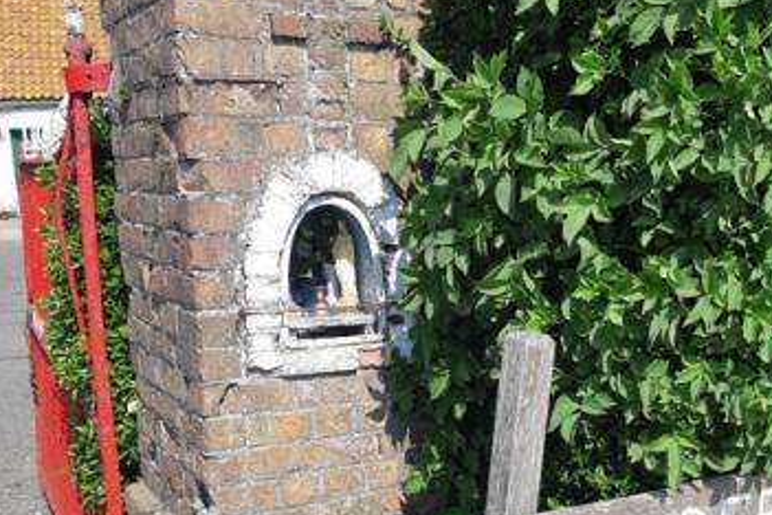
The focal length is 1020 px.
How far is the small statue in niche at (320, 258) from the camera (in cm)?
305.5
